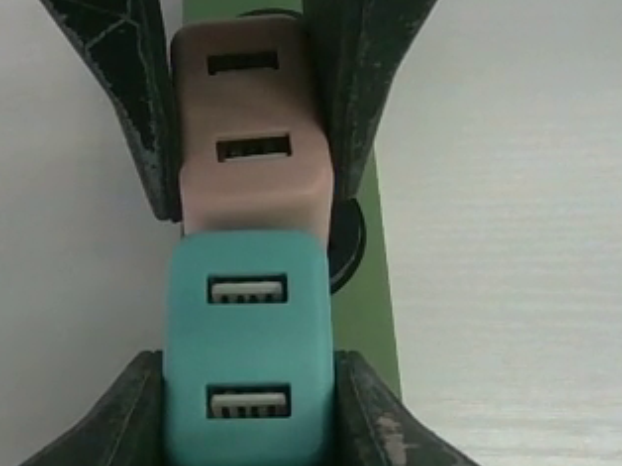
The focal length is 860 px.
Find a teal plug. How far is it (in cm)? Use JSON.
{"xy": [248, 316], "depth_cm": 12.8}
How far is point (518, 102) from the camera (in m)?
0.238
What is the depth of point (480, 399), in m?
0.201
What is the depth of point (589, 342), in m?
0.206
